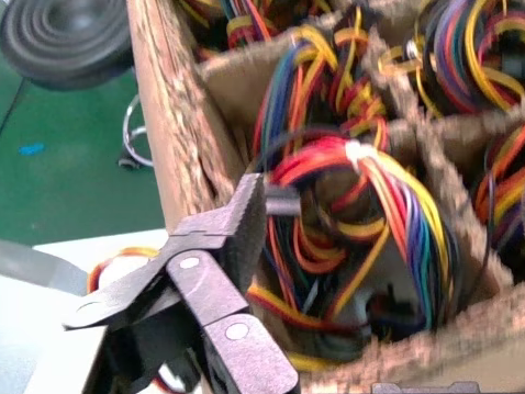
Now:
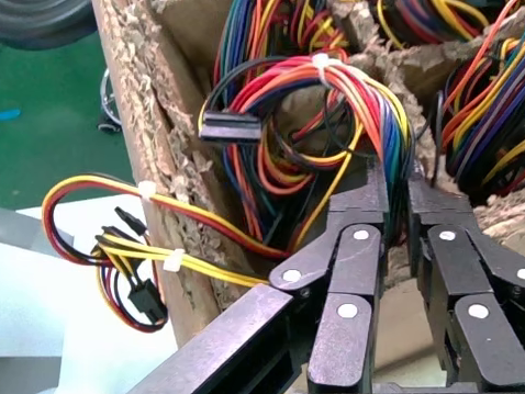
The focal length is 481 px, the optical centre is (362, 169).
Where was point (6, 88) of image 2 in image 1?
[31, 124]
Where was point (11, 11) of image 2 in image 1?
[44, 54]
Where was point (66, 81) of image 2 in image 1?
[89, 118]
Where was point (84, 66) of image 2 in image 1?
[109, 105]
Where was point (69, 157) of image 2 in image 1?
[88, 193]
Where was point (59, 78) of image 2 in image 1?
[83, 115]
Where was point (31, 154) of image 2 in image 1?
[51, 188]
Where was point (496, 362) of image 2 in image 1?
on the gripper
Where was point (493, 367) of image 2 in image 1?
on the gripper
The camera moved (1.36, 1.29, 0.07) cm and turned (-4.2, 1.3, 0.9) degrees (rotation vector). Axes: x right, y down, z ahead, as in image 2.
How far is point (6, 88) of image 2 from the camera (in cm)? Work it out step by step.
Same point in image 1: (31, 124)
Lens distortion: small
Corrected for the turn = (31, 124) rotated by (4.2, -1.3, -0.9) degrees = (10, 93)
Parallax in y = 93 − 88 = 5 px, too small to triangulate
Depth ≈ 136.8 cm
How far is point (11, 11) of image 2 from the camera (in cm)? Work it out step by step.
Same point in image 1: (44, 54)
Lens distortion: small
Corrected for the turn = (44, 54) rotated by (4.2, -1.3, -0.9) degrees = (19, 19)
Parallax in x = 19 − 11 = 8 px, too small to triangulate
Depth ≈ 74.9 cm
